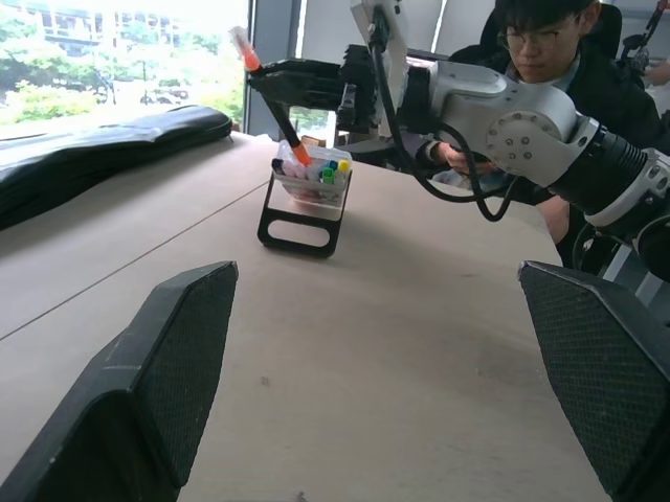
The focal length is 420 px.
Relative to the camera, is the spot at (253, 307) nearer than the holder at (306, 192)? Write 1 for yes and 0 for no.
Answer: 1
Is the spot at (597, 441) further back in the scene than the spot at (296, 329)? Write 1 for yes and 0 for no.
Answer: 0
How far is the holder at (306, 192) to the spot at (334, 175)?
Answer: Around 1.7 in.
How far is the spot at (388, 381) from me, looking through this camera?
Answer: Around 9.7 in.
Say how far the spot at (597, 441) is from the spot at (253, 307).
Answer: Around 9.6 in.
